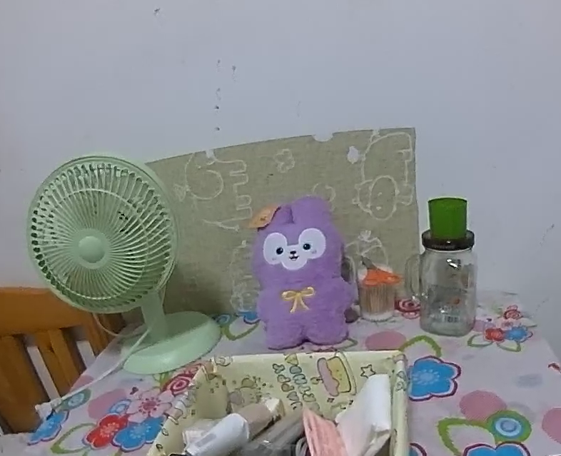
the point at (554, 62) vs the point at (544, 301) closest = point at (554, 62)
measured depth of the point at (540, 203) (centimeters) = 62
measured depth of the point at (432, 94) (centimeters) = 62
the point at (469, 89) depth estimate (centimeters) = 60
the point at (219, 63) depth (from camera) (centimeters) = 66
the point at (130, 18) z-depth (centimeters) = 66
